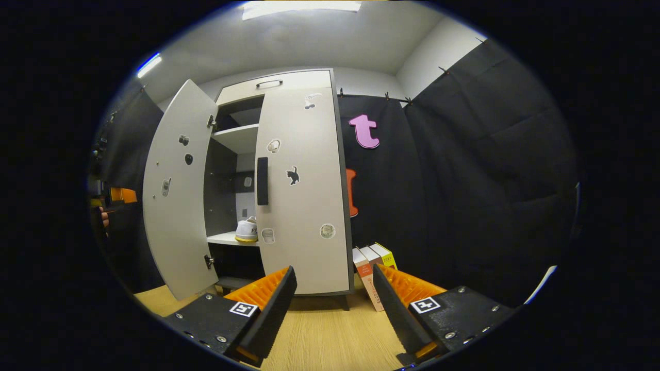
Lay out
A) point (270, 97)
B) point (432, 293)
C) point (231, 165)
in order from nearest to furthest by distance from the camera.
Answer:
point (432, 293)
point (270, 97)
point (231, 165)

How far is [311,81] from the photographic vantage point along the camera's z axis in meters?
0.533

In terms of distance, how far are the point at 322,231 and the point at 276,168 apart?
0.804ft

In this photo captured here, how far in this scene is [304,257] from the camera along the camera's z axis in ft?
1.427

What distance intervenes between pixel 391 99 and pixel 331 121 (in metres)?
0.947

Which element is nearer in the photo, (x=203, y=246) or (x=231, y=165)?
(x=203, y=246)

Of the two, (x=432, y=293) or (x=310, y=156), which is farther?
(x=310, y=156)

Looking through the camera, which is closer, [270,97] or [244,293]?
[244,293]

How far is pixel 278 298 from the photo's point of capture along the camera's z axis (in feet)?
0.305

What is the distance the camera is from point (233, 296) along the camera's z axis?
0.251ft

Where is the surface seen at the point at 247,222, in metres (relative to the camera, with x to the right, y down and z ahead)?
(-0.267, 0.120, 0.471)

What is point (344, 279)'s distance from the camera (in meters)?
0.431

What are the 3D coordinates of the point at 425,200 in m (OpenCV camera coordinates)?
(0.607, 0.081, 0.929)

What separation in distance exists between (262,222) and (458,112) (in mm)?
1105

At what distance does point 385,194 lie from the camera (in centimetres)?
94.0

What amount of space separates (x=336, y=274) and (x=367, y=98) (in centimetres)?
128.6

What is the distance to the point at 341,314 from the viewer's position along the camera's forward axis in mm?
428

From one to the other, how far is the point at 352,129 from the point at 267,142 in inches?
27.02

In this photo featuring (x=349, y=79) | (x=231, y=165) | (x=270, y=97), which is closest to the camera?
(x=270, y=97)

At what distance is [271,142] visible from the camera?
474 mm

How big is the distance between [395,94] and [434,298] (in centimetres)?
224.9

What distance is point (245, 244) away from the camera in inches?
18.49

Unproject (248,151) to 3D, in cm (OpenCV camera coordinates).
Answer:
(-43.0, -22.4, 76.3)
